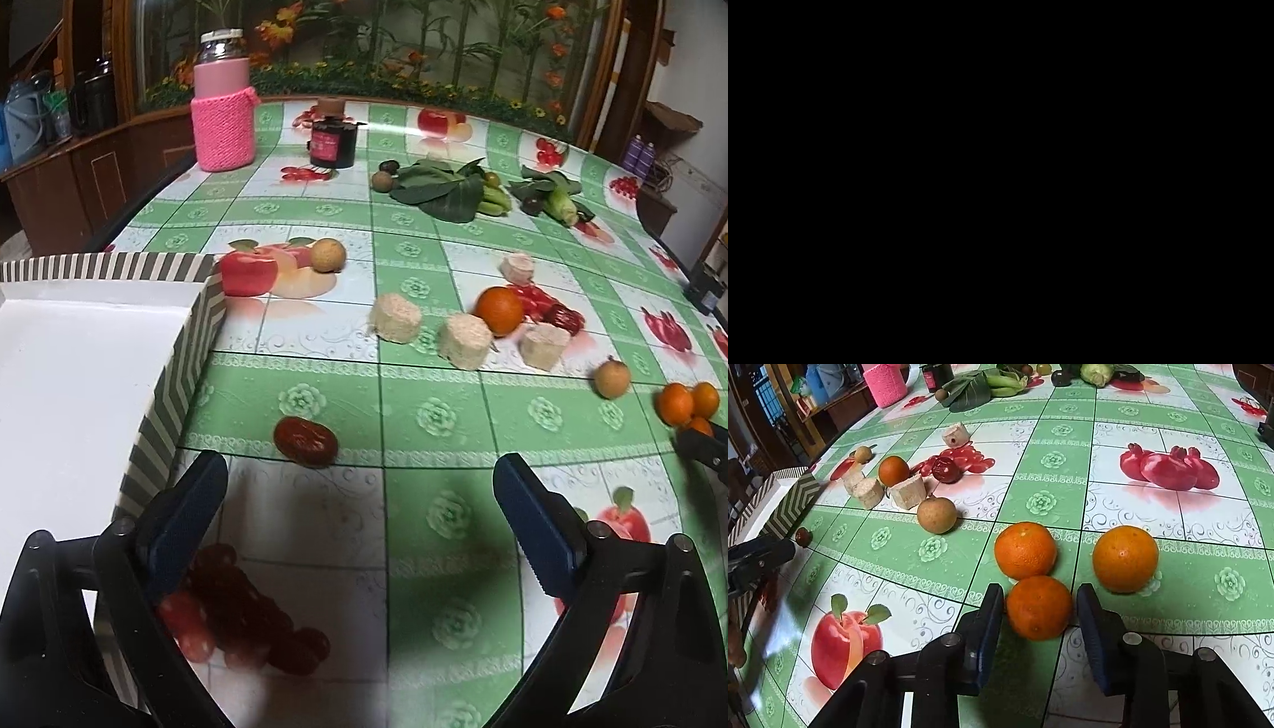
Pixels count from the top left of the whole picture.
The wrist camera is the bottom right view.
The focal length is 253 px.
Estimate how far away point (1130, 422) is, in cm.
23.0
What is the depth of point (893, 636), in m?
0.122
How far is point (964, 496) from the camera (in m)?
0.191
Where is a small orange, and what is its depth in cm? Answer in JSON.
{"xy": [1039, 607], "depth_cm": 10.3}
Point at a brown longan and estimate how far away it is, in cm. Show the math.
Pixel: (936, 514)
Endpoints: (926, 498), (947, 532)
Apparent span = √((947 - 926)² + (532 - 498)²) = 40 px
Actual span ≈ 2.6 cm
Depth = focal length × actual span / apparent span = 253 × 2.6 / 40 = 16.4 cm
